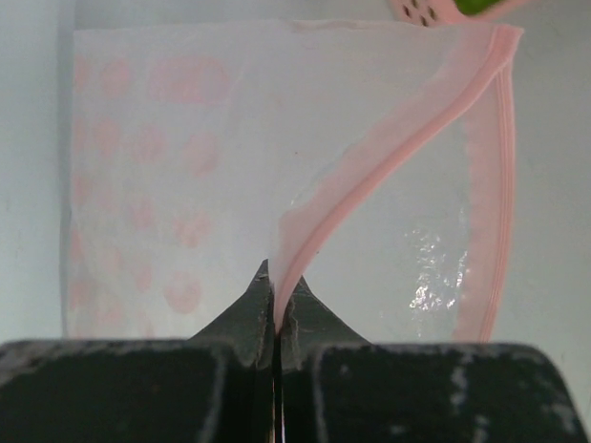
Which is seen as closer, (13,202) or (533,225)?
(13,202)

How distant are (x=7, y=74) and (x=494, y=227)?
392mm

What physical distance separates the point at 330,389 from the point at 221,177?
0.921 feet

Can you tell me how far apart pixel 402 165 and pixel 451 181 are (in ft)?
0.14

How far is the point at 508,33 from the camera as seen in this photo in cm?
31.9

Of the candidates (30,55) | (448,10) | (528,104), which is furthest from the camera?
(528,104)

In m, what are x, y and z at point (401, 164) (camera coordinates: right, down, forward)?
(0.082, -0.044, 0.322)

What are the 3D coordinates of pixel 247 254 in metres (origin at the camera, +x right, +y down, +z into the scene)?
(-0.037, 0.025, 0.314)

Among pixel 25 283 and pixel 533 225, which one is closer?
pixel 25 283

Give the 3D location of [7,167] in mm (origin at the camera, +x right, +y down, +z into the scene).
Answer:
(-217, -41, 300)

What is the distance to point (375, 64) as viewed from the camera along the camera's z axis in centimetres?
31.2

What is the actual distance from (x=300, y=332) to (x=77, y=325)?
0.948 ft

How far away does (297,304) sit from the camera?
10.2 centimetres

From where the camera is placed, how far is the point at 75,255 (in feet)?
1.01

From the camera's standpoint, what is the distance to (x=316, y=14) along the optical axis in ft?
1.01

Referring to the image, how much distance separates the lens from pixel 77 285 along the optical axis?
30.9 cm

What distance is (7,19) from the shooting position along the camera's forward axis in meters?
0.29

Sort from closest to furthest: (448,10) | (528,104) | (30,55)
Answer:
(448,10)
(30,55)
(528,104)

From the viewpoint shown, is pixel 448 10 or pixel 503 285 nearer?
pixel 448 10

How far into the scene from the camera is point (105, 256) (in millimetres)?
305

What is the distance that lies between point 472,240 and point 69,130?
32.5 centimetres

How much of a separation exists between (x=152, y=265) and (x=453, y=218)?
0.24 meters

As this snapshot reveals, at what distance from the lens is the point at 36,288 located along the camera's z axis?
31.0 centimetres
